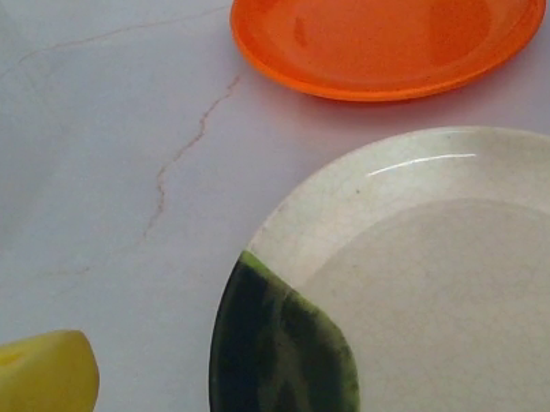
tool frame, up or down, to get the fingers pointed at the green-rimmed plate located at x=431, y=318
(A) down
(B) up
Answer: (A)
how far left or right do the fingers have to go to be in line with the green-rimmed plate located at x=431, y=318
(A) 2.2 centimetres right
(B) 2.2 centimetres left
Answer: (A)
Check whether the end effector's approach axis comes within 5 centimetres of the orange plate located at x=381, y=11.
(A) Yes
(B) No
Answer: (A)
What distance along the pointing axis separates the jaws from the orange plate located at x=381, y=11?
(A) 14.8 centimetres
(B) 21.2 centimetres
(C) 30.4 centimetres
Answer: (B)
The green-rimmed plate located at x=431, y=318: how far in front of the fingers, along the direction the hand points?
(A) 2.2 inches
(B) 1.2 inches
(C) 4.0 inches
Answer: (A)
